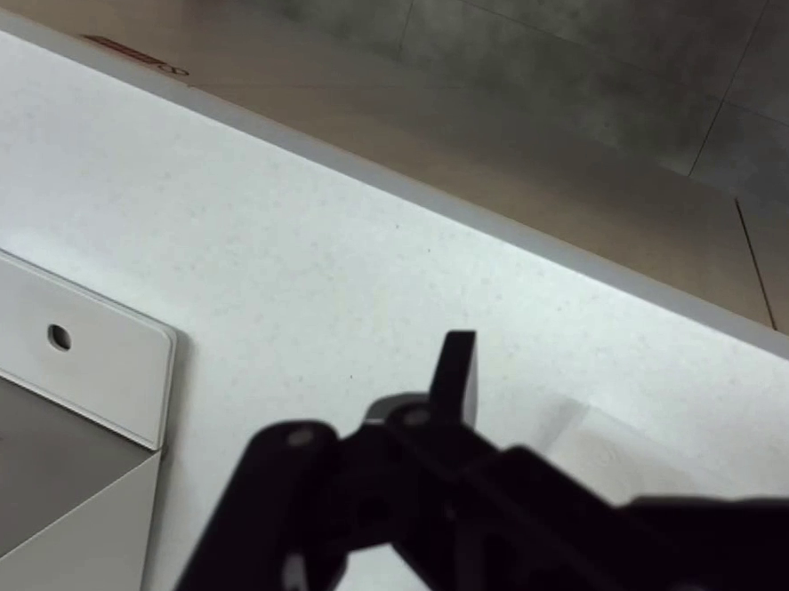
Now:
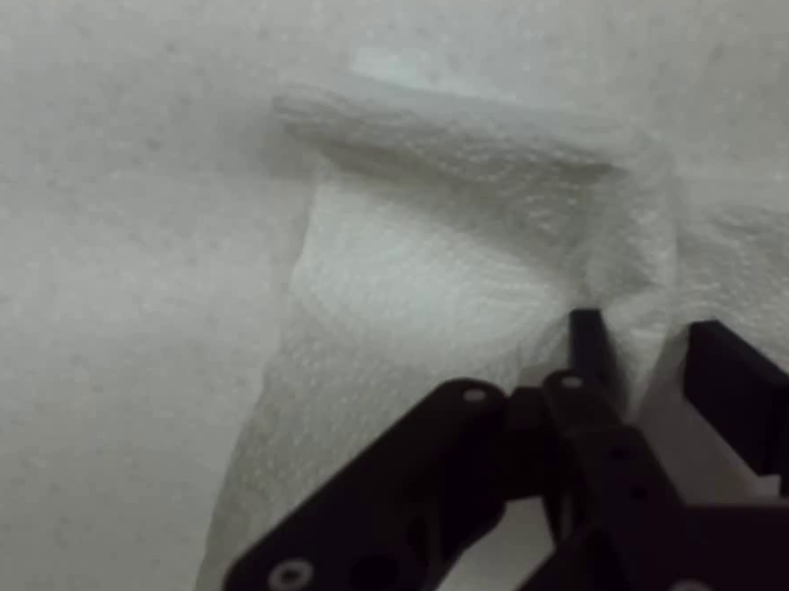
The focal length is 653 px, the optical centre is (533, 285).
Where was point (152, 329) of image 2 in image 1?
hidden
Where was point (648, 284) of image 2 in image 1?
hidden
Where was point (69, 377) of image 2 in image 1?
hidden
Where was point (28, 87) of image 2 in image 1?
hidden
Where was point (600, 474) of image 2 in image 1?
on the gripper
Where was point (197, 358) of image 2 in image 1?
hidden
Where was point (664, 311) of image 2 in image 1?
hidden
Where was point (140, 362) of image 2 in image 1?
hidden
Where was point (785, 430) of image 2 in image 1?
on the gripper
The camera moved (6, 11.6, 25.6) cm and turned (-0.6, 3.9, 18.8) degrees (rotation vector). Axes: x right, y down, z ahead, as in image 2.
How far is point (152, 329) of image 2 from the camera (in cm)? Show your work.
Same point in image 1: hidden, so can't triangulate
Estimated depth ~ 18.1 cm
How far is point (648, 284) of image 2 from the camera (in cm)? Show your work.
Same point in image 1: hidden, so can't triangulate
Estimated depth ~ 15.7 cm
